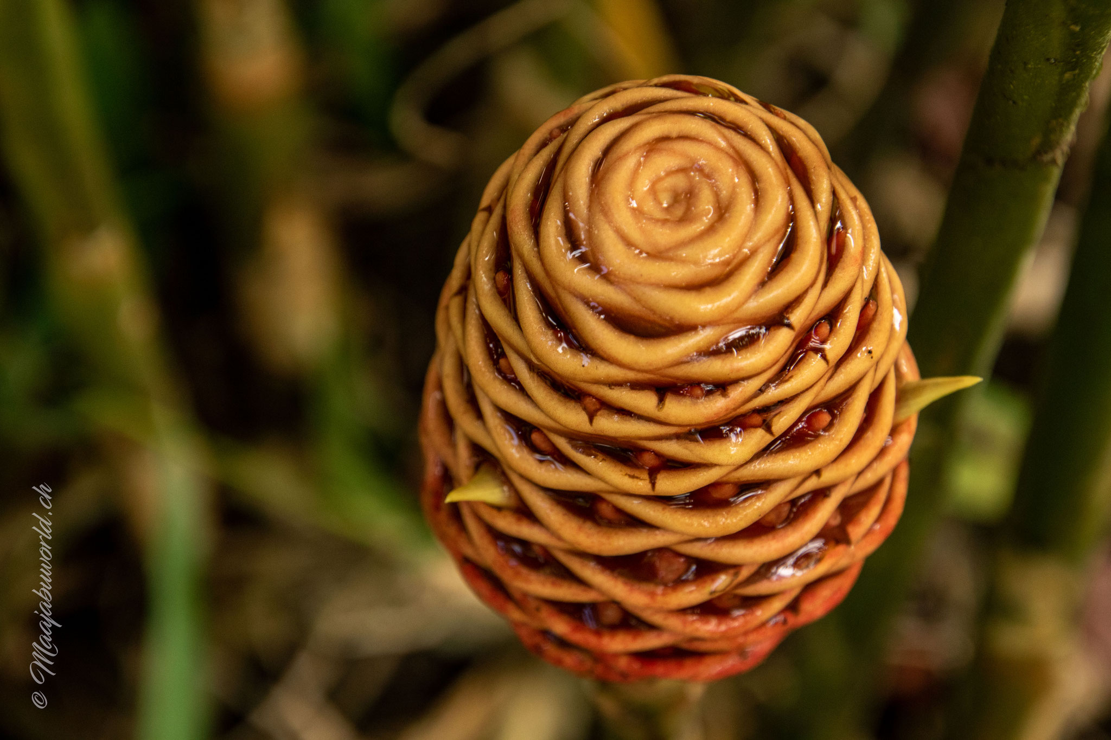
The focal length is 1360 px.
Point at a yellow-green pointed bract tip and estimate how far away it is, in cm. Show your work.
Pixel: (928, 393)
Opposite edges: (895, 406), (981, 377)
Size in pixels = √((981 − 895)² + (406 − 377)²) = 91 px
Actual size ≈ 1.3 cm
Depth = focal length × actual size ÷ size in pixels = 1360 × 1.3 ÷ 91 = 19.4 cm
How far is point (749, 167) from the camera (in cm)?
18.0
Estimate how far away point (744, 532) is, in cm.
19.4
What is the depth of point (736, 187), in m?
0.177
